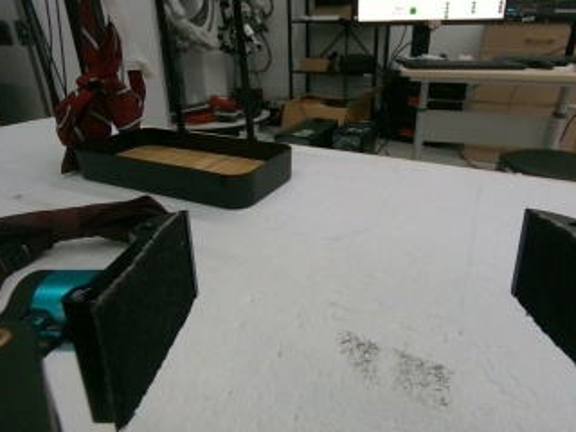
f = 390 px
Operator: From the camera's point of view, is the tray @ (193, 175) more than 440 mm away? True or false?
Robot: False.
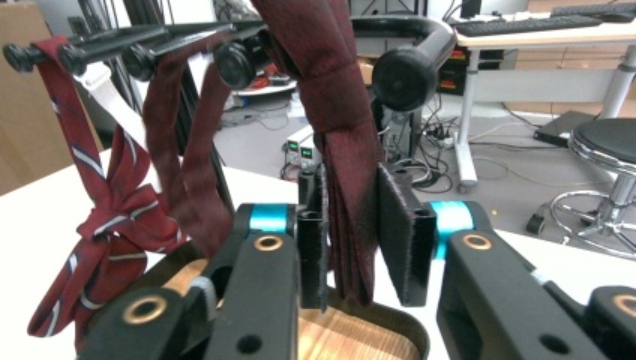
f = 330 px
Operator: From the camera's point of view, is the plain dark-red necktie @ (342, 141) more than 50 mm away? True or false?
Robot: True.
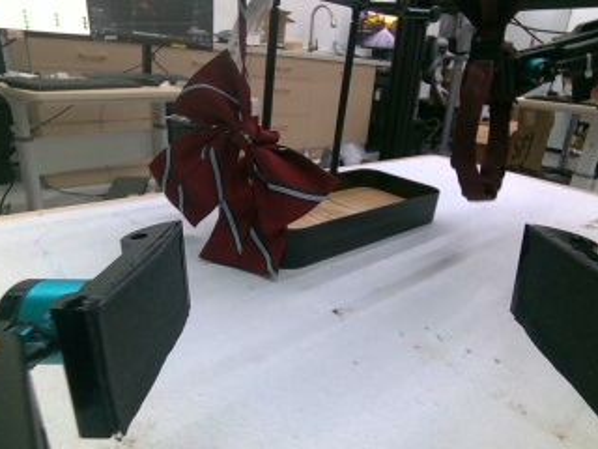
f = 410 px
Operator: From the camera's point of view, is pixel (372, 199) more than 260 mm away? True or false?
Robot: True.
